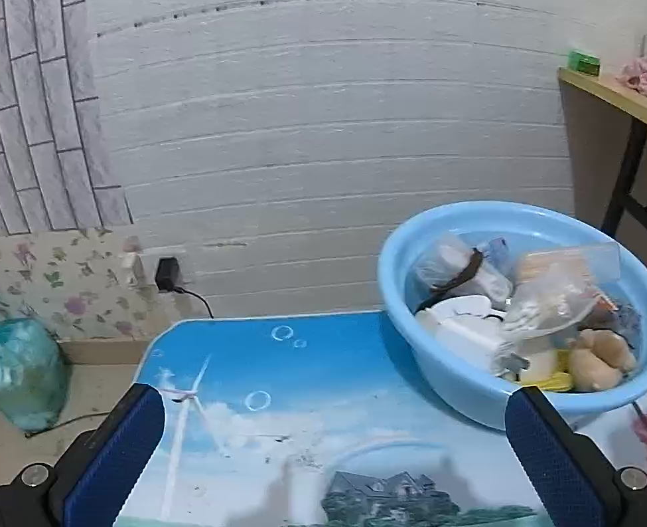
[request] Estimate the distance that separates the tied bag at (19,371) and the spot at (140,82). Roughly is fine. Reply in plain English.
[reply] The estimated distance from the spot at (140,82) to the tied bag at (19,371) is 75cm.
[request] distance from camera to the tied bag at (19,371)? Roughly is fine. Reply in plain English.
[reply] Along the camera's viewing axis, the tied bag at (19,371) is 78cm out.
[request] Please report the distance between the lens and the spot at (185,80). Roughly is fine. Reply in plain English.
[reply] The range from the camera to the spot at (185,80) is 64cm.
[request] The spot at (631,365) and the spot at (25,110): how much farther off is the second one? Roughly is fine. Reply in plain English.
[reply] In this image, the spot at (25,110) is behind the spot at (631,365) by roughly 40cm.
